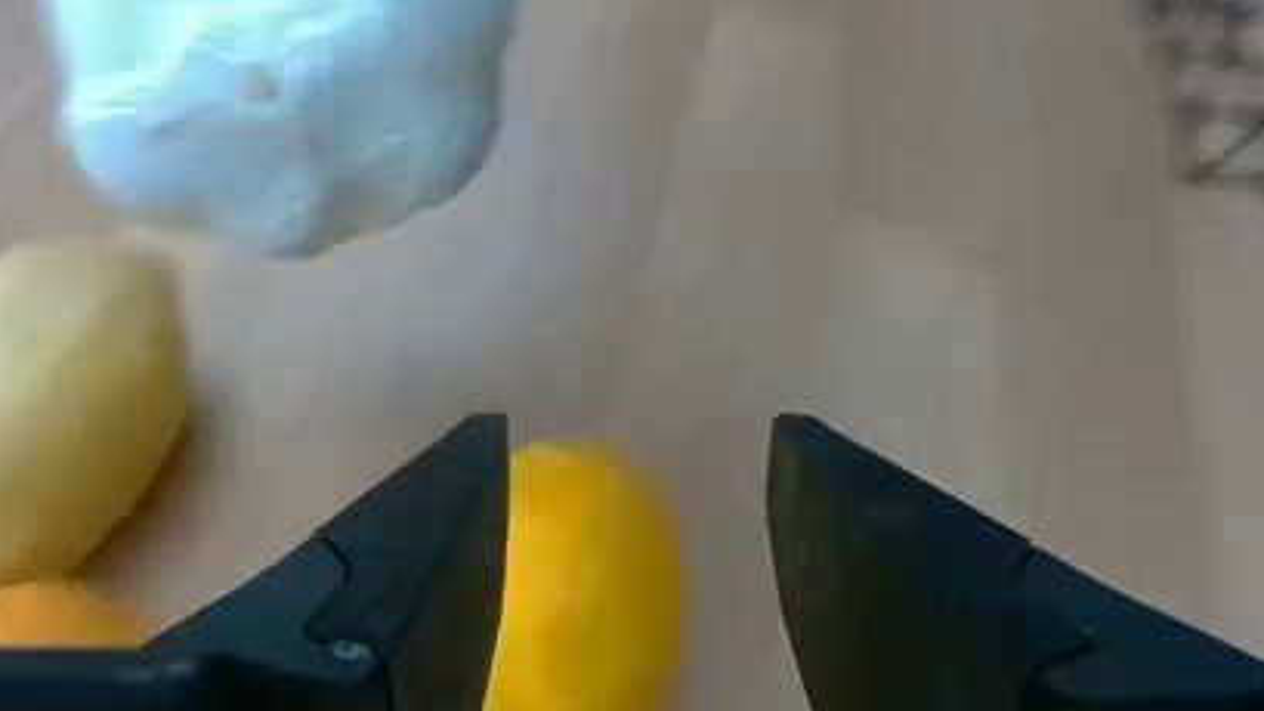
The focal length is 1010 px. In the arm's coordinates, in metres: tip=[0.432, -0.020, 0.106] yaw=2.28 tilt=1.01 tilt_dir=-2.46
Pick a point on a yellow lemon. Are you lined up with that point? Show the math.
Yellow lemon: pixel (564, 610)
Spot straight below the gripper: (584, 673)
Gap right in the picture ≈ -0.003 m
Gap up in the picture ≈ 0.008 m
Picture right, in the arm's axes = (cos(yaw), sin(yaw)) = (cos(2.28), sin(2.28)) = (-0.651, 0.759)
Picture up, in the arm's axes = (-sin(yaw), cos(yaw)) = (-0.759, -0.651)
Move = gap right × picture right + gap up × picture up = -0.003 × (-0.651, 0.759) + 0.008 × (-0.759, -0.651) = (-0.004, -0.007) m
New position = tip + move = (0.432, -0.020) + (-0.004, -0.007) = (0.428, -0.027) m
Distance to move = √((-0.004)² + (-0.007)²) = 0.008 m
Lined up (within 0.02 m)? 0.008 < 0.02, so yes
